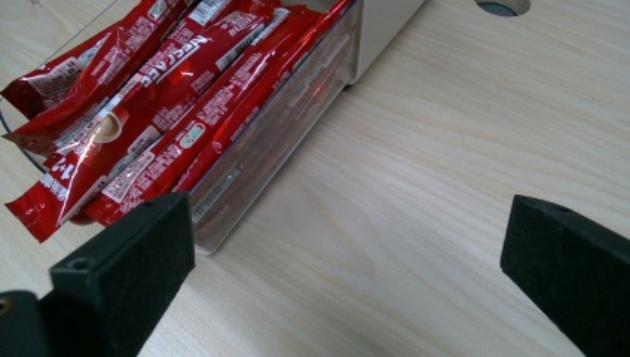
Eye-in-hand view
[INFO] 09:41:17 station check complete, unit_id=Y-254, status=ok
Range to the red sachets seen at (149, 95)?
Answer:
approximately 146 mm
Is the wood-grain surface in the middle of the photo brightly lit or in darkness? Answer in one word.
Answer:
Bright
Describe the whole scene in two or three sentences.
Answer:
A clear plastic container filled with shiny red sachets sits at the upper left of a pale wood-grain surface. Part of a light-coloured object stands behind it, and there is a round hole in the surface near the top right. Two dark gripper fingers reach in from the lower left and right, with nothing between them but bare surface.
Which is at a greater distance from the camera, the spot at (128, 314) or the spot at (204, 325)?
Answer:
the spot at (204, 325)
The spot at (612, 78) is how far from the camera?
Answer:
approximately 242 mm
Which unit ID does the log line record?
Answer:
Y-254
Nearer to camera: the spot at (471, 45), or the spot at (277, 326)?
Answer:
the spot at (277, 326)
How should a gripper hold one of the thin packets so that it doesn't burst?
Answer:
Gently, with a light squeeze
